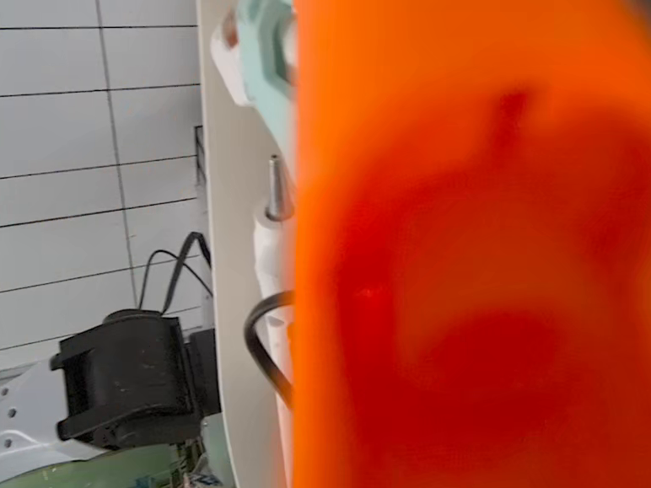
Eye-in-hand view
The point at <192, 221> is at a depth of 0.728m.
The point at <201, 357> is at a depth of 0.377m.
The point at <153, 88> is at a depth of 0.622m.
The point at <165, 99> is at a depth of 0.633m.
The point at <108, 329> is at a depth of 0.377m.
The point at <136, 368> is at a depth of 0.366m.
